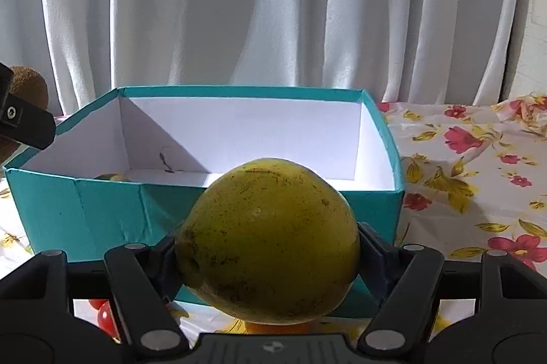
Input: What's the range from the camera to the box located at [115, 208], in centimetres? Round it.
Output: Approximately 23 centimetres.
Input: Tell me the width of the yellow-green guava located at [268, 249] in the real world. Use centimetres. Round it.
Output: 5 centimetres wide.
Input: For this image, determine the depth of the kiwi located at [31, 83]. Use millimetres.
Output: Somewhere near 156 millimetres.
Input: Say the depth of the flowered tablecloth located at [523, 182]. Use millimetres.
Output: Approximately 408 millimetres.
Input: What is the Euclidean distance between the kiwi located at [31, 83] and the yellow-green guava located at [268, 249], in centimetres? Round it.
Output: Straight line: 14 centimetres.
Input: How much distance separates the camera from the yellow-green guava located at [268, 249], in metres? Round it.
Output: Maybe 0.09 metres.
